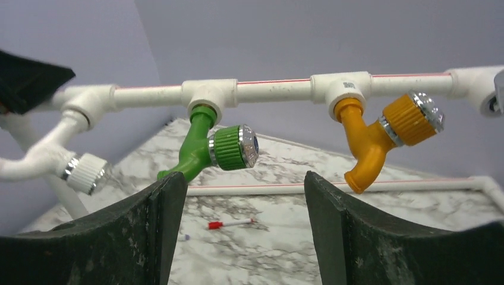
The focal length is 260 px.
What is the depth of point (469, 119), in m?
0.574
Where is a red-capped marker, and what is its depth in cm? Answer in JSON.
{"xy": [214, 225], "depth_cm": 59.5}
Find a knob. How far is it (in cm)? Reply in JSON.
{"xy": [233, 145], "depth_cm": 20.4}
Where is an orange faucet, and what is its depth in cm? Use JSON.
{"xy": [410, 122], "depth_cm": 18.4}
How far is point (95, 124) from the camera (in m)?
0.297
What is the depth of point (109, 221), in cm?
7.7
